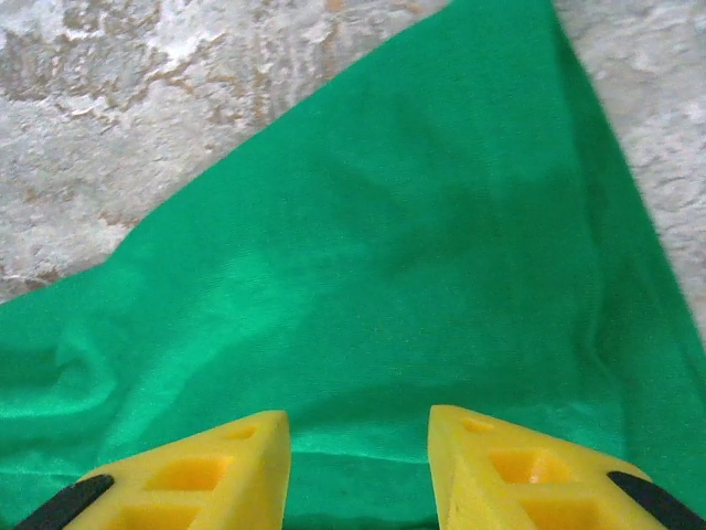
(1) Quick one: fingertip distance to the green cloth located at (432, 236) in mm? Digits only.
Solution: 51
